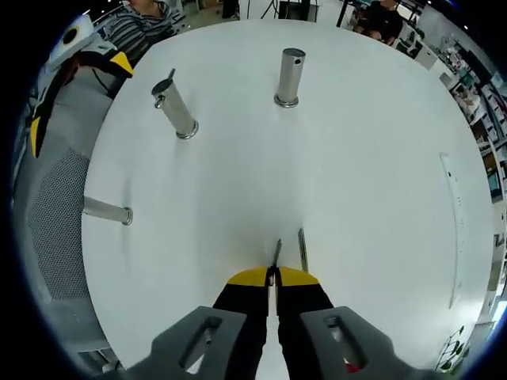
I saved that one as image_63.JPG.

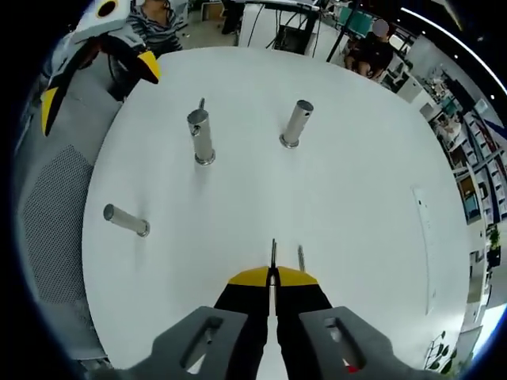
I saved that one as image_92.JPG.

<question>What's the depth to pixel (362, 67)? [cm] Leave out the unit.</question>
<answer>121.6</answer>
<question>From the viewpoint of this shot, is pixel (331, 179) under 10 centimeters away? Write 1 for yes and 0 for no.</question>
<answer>0</answer>
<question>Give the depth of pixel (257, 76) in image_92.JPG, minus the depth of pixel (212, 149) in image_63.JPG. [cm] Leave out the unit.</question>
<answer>12.2</answer>
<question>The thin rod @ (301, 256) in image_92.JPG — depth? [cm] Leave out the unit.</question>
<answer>16.0</answer>
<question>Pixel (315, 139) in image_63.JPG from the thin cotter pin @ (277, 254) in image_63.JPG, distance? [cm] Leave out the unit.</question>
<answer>11.0</answer>
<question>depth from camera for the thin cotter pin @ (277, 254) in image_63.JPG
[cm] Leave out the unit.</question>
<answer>12.3</answer>
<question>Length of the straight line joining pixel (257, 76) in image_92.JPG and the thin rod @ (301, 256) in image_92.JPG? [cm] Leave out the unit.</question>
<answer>31.4</answer>
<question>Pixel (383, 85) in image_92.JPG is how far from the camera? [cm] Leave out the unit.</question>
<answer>207.9</answer>
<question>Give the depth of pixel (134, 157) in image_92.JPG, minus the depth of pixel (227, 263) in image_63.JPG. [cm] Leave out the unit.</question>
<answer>4.4</answer>
